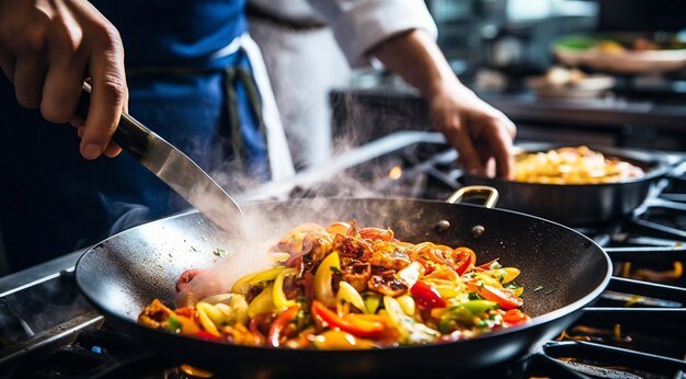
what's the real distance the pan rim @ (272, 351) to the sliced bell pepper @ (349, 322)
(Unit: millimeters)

approximately 106 millimeters

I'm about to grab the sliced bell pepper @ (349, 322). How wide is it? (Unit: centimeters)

approximately 1.1 centimeters

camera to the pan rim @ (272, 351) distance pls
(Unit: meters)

approximately 0.653 meters

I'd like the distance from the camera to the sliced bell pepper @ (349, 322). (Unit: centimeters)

approximately 74.8 centimeters

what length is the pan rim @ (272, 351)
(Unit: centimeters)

approximately 34.9 centimeters

